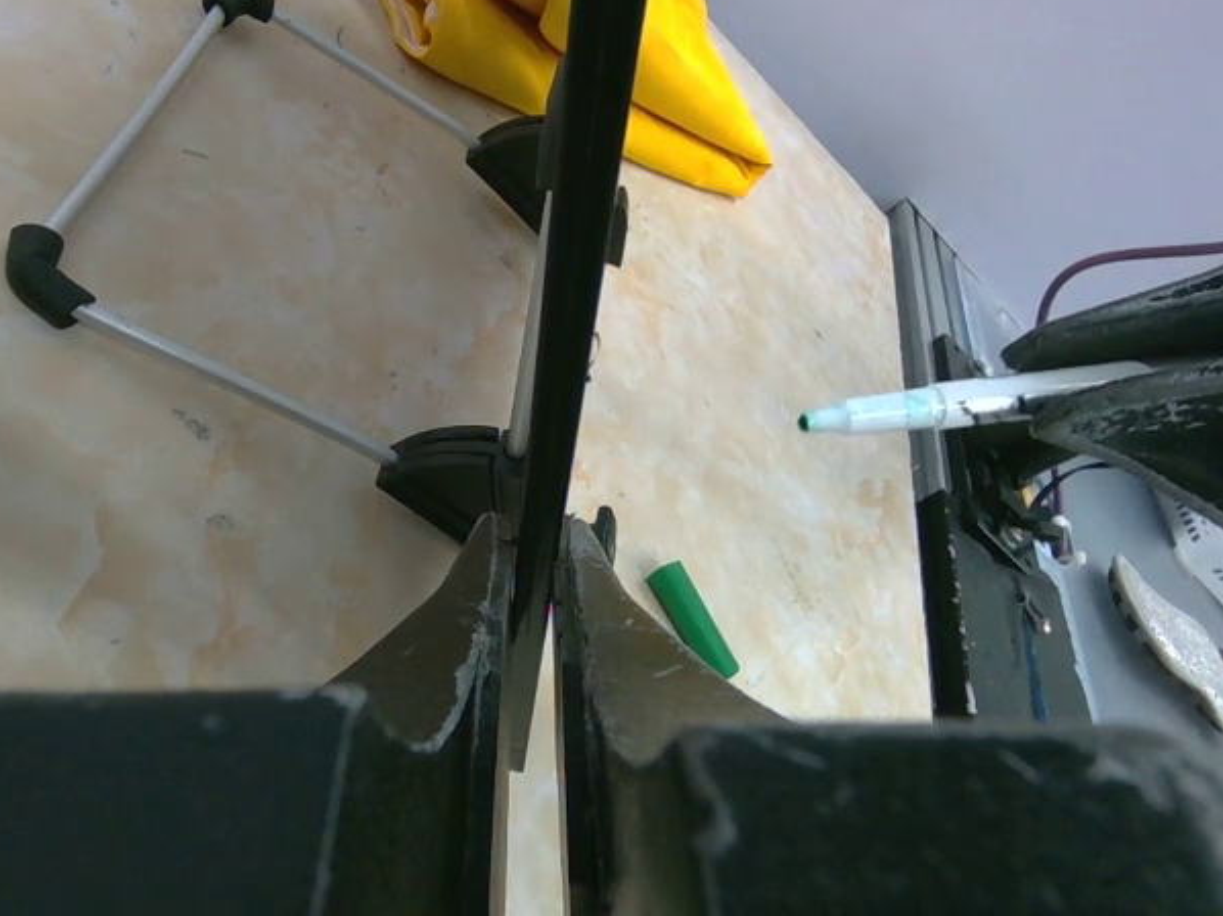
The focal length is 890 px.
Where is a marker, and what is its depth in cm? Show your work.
Location: (964, 405)
Endpoints: (800, 426), (1121, 382)
Size in pixels = √((1121 − 800)² + (426 − 382)²) = 324 px
Real size ≈ 6.5 cm
Distance = focal length × real size ÷ size in pixels = 890 × 6.5 ÷ 324 = 17.9 cm
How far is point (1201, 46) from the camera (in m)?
0.678
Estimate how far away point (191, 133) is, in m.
0.260
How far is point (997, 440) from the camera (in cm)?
56.0
